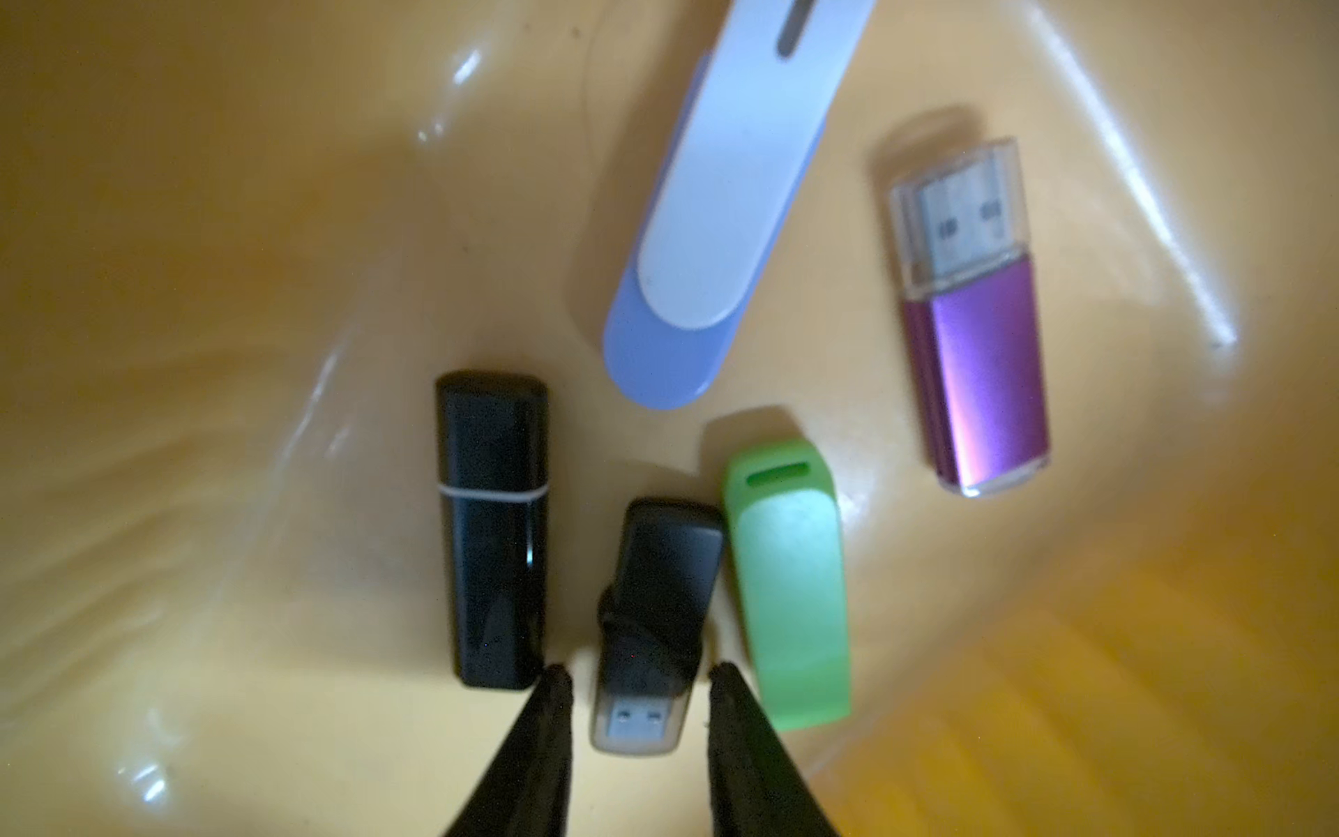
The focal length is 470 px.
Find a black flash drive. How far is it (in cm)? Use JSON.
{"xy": [490, 405], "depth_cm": 7.3}
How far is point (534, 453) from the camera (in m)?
0.077
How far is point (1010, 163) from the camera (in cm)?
6.2
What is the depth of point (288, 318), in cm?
7.5
